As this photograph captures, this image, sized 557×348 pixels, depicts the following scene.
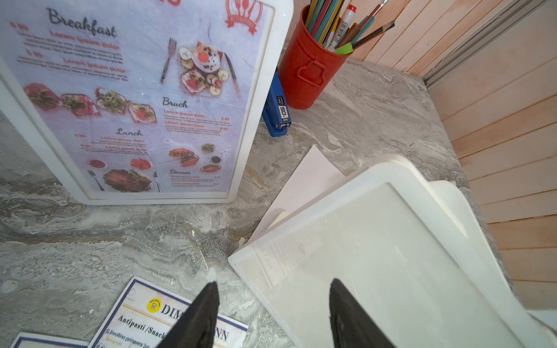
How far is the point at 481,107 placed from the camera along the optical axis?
20.80 inches

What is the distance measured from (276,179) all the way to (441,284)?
0.222 m

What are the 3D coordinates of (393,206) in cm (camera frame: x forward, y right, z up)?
(10.2, 6.3, -1.4)

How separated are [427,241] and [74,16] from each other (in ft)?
0.676

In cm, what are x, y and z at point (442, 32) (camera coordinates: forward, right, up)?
(49.9, 43.2, 34.8)

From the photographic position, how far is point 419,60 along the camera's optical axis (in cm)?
56.6

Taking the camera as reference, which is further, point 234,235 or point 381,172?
point 234,235

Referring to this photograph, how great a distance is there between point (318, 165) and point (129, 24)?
0.290m

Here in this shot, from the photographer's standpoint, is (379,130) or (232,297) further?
(379,130)

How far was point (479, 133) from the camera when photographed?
0.534m

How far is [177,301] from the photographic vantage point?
213 millimetres

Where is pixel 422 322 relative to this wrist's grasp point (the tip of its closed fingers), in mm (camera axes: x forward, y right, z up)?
(28, 94, -35)

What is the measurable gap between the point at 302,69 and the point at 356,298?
0.919 feet

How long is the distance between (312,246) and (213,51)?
0.462ft

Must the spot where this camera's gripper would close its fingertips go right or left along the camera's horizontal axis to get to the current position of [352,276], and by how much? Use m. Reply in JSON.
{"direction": "right", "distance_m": 0.056}

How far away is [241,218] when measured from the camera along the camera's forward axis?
0.266 metres

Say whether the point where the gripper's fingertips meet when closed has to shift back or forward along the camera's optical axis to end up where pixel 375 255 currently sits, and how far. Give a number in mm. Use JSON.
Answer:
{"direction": "forward", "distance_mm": 26}

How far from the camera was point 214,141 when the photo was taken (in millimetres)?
176

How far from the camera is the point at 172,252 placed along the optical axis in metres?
0.226

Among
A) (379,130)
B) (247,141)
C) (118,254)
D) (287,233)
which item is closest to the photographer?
(287,233)

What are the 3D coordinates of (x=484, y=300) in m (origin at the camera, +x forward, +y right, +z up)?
(0.096, 0.105, -0.057)

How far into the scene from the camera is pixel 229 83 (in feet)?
0.451

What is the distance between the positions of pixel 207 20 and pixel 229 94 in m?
0.043

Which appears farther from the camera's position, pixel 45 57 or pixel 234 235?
pixel 234 235

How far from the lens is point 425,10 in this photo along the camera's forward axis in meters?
0.444

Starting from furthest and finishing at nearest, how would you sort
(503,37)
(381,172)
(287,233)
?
(503,37)
(287,233)
(381,172)

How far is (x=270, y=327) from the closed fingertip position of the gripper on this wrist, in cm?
18.5
